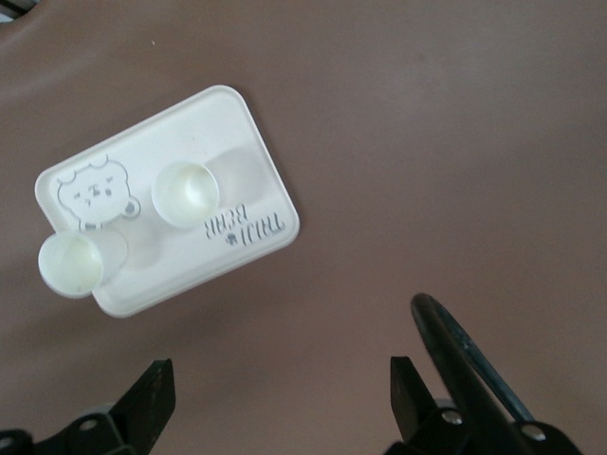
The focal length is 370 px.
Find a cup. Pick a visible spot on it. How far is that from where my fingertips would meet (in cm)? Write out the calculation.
Where the fingertips would meet: pixel (281, 362), depth ~ 16.4 cm
Cup: pixel (77, 261), depth ~ 42.3 cm
Forward = object depth - fingertip depth = 42.3 - 16.4 = 25.9 cm
Right of the fingertips ~ -25.5 cm
Down from the fingertips ~ -2.2 cm
Straight-line distance = sqrt(forward**2 + right**2 + down**2) = sqrt(25.9**2 + (-25.5)**2 + (-2.2)**2) = 36.4 cm
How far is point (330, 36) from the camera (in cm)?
45.2
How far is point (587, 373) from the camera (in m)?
0.529
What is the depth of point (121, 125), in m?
0.475
